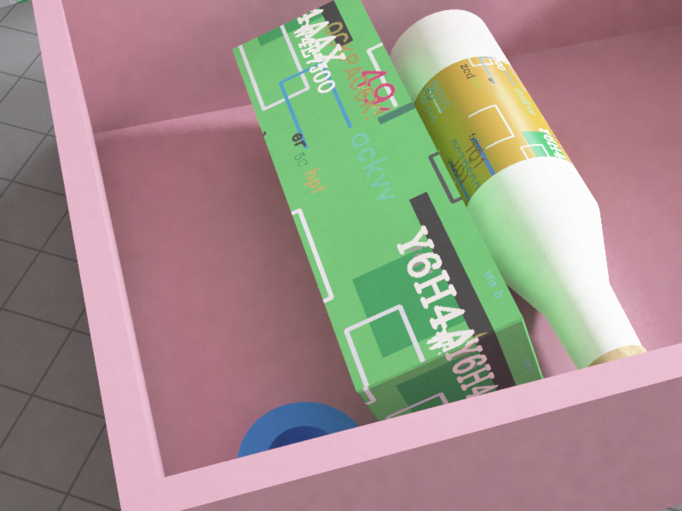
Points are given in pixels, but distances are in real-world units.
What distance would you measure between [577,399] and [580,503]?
89 millimetres

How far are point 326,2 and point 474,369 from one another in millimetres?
239

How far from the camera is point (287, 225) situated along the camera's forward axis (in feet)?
1.658

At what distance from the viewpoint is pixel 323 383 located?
44.6 centimetres

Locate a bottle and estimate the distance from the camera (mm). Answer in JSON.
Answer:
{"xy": [515, 181], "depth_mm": 450}

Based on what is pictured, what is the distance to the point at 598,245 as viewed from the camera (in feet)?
1.451

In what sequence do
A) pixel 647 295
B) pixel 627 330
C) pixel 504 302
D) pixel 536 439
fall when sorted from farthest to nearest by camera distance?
pixel 647 295, pixel 627 330, pixel 504 302, pixel 536 439

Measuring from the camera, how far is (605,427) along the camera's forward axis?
328 millimetres

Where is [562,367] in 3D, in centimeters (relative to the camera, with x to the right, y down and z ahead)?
(10.3, 5.2, 45.5)

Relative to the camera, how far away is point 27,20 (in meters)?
0.610

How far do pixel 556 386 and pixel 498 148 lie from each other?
0.177 metres

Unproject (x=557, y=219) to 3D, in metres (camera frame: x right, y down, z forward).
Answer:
(0.097, -0.016, 0.438)

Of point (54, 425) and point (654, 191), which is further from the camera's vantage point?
point (654, 191)

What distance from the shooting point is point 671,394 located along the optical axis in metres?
0.324

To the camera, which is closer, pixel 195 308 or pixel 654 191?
pixel 195 308

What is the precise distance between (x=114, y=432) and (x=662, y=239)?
320 millimetres

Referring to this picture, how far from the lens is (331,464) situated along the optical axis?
0.959 feet

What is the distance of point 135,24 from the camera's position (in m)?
0.497
